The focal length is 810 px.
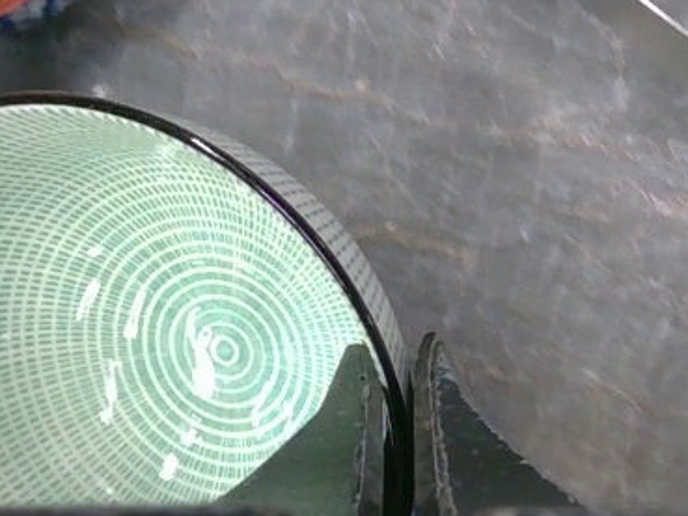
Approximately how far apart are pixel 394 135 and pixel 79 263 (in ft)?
0.539

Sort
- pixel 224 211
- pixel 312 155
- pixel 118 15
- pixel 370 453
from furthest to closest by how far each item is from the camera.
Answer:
pixel 118 15 > pixel 312 155 > pixel 224 211 > pixel 370 453

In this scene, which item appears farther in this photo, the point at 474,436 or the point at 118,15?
the point at 118,15

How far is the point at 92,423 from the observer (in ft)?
0.574

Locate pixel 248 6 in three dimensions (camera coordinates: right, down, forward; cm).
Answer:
(-3.7, -9.9, 32.4)

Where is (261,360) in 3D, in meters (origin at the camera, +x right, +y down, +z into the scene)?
(-0.016, 0.021, 0.168)

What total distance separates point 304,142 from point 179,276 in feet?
0.507

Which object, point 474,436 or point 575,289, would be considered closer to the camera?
point 474,436

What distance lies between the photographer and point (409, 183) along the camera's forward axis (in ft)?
0.997

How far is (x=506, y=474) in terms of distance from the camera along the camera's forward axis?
0.085 metres

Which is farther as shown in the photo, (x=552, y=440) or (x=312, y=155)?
(x=312, y=155)

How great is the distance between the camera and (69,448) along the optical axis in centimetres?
17.3

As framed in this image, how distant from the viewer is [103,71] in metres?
0.332

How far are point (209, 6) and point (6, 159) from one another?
0.199 meters

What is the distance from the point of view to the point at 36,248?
6.46 inches

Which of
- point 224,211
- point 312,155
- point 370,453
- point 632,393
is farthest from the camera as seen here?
point 312,155

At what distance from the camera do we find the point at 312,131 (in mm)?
313

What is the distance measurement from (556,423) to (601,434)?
0.64 inches

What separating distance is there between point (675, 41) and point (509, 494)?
0.261m

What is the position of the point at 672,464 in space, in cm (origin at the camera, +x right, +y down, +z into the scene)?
(11.6, 7.3, 27.5)

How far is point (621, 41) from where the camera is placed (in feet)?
0.968

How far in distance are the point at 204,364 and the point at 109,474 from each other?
31 millimetres

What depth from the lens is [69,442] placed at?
0.569ft
